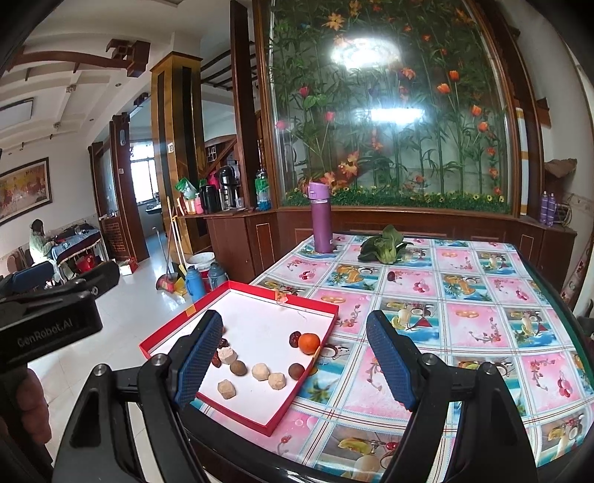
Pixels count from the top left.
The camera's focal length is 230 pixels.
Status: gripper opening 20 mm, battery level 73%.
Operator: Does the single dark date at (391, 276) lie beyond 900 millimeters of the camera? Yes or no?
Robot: No.
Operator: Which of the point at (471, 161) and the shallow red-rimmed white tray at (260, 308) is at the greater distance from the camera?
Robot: The point at (471, 161).
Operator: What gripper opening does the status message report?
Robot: 20 mm
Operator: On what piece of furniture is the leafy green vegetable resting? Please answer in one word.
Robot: Table
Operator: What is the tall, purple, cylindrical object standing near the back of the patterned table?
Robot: It is a purple bottle.
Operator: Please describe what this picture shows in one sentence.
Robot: A black two-fingered gripper is positioned before a table with a colourful patterned covering, on which stand a red-rimmed white tray of small round items, a purple bottle and a leafy green vegetable, in a room with a large floral glass panel.
